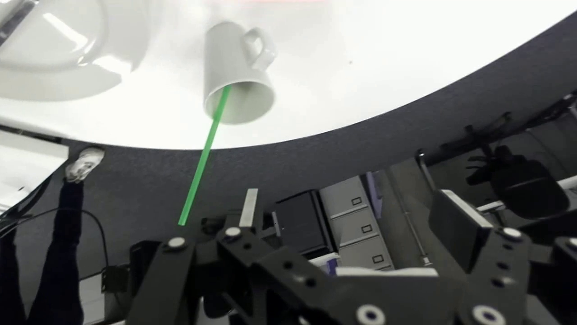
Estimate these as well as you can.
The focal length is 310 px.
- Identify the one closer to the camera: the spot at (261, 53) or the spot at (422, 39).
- The spot at (261, 53).
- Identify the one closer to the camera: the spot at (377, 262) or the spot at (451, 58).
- The spot at (451, 58).
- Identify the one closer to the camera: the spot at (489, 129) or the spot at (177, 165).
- The spot at (177, 165).
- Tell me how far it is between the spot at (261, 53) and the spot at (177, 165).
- Around 6.7 ft.
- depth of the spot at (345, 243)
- Around 10.3 ft.
